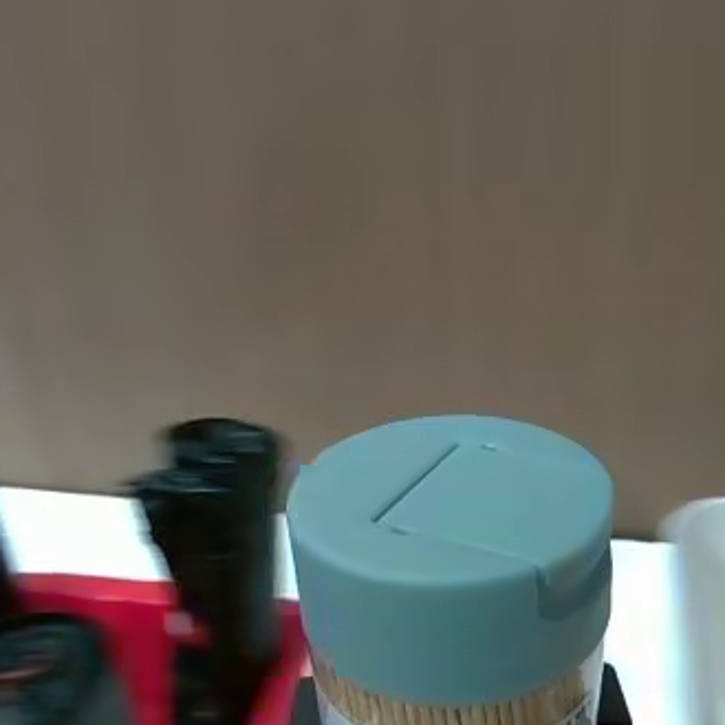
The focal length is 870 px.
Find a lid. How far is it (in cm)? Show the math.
Pixel: (452, 534)
Endpoints: (296, 560), (609, 560)
Apparent size = 609 - 296 = 313 px
Actual size ≈ 4.1 cm
Depth = focal length * actual size / apparent size = 870 * 4.1 / 313 = 11.4 cm
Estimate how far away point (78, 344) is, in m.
0.534
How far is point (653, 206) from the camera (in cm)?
42.6
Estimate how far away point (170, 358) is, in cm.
52.6
